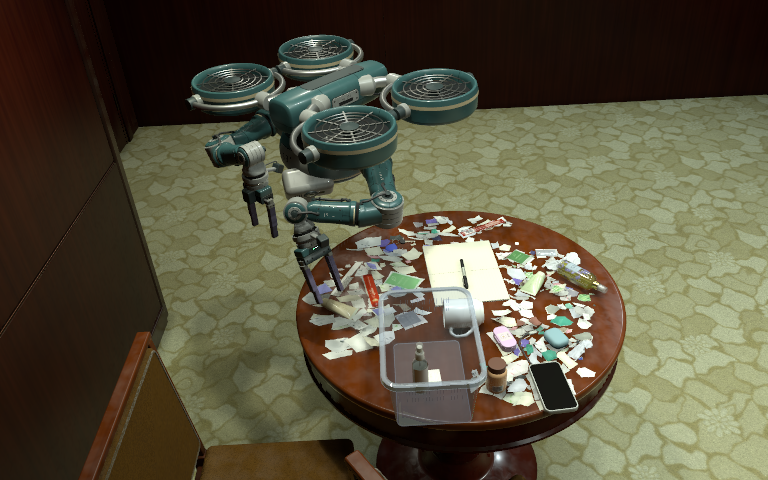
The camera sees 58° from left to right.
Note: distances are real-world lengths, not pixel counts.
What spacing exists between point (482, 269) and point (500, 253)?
0.099 metres

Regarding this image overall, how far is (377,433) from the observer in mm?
1671

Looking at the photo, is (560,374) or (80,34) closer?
(560,374)

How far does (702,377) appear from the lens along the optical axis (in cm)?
262.9

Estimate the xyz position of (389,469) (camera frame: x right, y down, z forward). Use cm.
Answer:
(1.8, 76.3, 229.0)

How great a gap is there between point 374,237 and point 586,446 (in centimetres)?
105.6

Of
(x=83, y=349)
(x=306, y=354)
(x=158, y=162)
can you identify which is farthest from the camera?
(x=158, y=162)

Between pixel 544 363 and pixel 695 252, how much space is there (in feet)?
6.400

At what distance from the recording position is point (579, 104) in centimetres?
470.8

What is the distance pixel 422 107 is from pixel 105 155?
1340 millimetres

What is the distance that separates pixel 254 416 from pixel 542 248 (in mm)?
1263

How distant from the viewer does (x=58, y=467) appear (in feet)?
6.826

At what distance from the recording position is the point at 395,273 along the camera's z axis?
2016 millimetres

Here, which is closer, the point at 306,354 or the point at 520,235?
the point at 306,354

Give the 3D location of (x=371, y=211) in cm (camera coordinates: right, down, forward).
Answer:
(-3.0, -6.9, 166.2)

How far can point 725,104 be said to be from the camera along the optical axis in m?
4.585

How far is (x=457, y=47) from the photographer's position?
447.9cm

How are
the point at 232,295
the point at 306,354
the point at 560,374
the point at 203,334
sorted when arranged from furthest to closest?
the point at 232,295, the point at 203,334, the point at 306,354, the point at 560,374

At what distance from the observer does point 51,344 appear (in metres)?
2.073

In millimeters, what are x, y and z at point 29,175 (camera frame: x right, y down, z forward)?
(-1031, -188, 2005)

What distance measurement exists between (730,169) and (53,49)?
3459 millimetres

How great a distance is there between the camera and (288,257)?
341.9 cm
